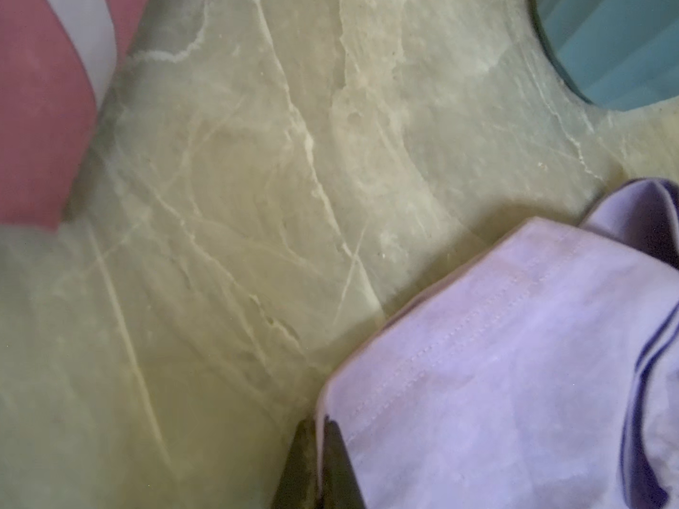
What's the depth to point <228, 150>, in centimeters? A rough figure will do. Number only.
10

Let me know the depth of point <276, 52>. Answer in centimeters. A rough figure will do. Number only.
11

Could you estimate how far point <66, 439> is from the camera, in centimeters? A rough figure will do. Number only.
7

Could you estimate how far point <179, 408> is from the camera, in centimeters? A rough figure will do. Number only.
8

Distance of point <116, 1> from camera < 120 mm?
yes

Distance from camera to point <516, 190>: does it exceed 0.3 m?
no

